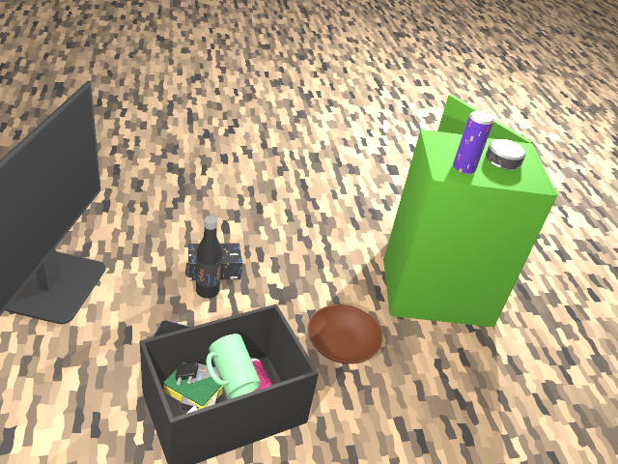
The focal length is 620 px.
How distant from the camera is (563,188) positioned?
87.42 inches

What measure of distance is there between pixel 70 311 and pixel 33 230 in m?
0.23

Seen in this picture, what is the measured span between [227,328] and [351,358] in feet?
1.10

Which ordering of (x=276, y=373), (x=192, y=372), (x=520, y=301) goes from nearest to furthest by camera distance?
(x=192, y=372) < (x=276, y=373) < (x=520, y=301)

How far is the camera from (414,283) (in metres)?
1.54

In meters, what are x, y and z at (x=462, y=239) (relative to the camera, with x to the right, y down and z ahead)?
(0.357, 0.017, 1.450)

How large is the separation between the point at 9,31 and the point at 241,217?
150.4 centimetres

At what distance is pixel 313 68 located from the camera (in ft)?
8.90

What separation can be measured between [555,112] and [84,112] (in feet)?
6.67

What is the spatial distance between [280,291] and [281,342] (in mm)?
287

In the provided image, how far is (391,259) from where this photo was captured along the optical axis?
66.02 inches

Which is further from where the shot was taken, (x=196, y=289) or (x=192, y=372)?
(x=196, y=289)

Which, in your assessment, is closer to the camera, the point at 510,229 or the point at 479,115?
the point at 479,115

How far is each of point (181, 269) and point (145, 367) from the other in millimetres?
445

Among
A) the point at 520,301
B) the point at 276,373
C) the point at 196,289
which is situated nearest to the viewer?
the point at 276,373

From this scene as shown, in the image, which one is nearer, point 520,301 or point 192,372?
point 192,372

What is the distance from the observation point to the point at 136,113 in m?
2.22

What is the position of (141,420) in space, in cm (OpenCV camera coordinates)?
(-34.7, 38.9, 128.9)

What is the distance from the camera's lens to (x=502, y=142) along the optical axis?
4.751ft

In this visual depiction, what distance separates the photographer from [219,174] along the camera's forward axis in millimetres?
2002

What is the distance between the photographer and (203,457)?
1230 millimetres

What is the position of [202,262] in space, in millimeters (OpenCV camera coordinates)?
(-258, 74, 1505)

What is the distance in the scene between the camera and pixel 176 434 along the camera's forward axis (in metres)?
1.13
